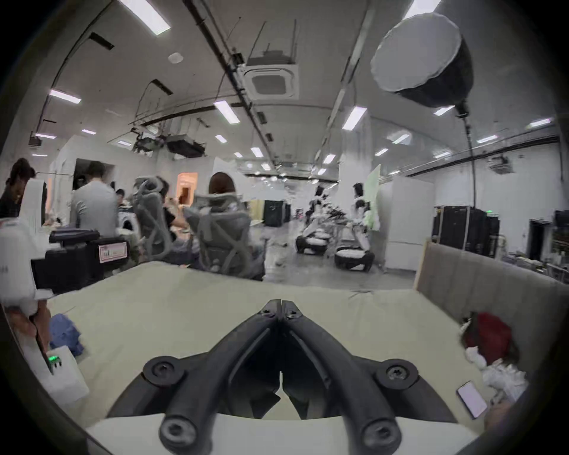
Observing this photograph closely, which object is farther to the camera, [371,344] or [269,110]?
[269,110]

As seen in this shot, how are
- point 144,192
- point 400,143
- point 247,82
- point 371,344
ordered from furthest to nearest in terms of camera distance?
point 400,143 → point 247,82 → point 144,192 → point 371,344

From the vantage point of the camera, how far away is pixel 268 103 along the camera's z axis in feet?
17.038

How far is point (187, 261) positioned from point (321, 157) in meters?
7.306

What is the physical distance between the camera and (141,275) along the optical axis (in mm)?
769

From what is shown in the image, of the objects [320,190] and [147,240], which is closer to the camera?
[147,240]

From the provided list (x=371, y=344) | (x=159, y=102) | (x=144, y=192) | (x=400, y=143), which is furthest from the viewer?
(x=400, y=143)

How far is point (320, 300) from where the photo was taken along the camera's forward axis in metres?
0.841

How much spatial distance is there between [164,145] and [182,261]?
718.2 cm

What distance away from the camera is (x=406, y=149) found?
5463 mm

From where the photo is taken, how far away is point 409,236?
2557mm

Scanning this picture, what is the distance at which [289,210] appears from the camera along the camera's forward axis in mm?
7849

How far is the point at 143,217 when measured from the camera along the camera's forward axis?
1102 mm

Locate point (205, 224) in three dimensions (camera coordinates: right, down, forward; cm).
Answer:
(-47.1, -2.2, 93.9)

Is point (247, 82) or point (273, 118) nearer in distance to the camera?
point (247, 82)

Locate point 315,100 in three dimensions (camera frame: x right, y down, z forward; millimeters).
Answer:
(1061, -4411, 4732)

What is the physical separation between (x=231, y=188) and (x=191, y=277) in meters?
0.611

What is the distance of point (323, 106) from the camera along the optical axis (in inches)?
195.99

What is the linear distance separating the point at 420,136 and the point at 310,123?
4.875 m

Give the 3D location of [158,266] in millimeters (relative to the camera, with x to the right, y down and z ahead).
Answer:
(-909, 277, 975)

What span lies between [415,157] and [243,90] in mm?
7157

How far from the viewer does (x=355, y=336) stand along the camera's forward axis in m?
0.537

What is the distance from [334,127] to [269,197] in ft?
13.886
